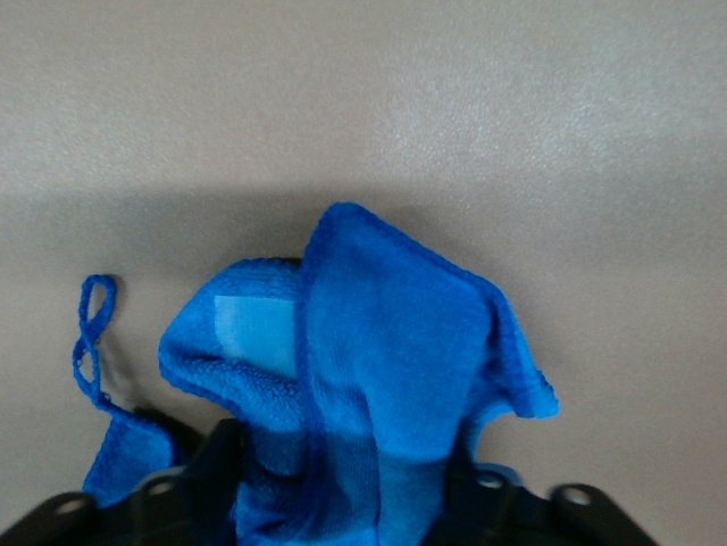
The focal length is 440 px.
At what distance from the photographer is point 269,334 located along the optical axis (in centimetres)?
13.4

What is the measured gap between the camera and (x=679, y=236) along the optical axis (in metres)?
0.14

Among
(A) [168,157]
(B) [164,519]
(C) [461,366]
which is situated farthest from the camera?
(A) [168,157]

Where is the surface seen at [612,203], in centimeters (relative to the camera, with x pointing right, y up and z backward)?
(7.8, 2.3, -13.8)

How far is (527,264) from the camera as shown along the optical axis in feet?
0.47

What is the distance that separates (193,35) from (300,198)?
0.06 metres

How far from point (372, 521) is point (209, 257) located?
0.320 ft

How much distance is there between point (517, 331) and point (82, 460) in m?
0.17

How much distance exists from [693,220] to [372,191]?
0.10 m

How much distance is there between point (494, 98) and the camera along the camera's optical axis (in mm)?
133

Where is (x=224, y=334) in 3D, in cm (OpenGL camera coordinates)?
(-4.4, -1.9, -13.7)

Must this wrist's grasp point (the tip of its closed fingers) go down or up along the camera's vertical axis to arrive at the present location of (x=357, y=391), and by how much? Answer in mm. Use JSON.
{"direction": "up", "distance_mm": 26}

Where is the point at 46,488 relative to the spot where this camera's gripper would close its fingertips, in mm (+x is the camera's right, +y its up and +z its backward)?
(-114, -24, -7)

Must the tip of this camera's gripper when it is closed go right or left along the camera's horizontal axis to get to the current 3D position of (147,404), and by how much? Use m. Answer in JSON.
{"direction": "left", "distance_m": 0.070}

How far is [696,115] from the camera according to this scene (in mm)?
131

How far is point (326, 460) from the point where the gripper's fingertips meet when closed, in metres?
0.03

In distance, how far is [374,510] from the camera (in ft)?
0.42

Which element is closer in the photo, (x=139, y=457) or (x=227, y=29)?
(x=227, y=29)

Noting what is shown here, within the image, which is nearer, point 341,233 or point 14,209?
point 341,233

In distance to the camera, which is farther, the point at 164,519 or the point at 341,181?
the point at 341,181

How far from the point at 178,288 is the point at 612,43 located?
15.6 centimetres

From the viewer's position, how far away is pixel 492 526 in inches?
3.51

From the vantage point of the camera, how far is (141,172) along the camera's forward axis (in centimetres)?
14.3

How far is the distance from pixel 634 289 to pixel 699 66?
6.8 centimetres

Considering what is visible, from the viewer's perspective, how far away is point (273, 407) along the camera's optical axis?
135 millimetres

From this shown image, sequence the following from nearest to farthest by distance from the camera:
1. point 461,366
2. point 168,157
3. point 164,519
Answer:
point 164,519 → point 461,366 → point 168,157

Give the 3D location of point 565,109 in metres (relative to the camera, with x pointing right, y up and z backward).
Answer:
(0.060, 0.050, -0.133)
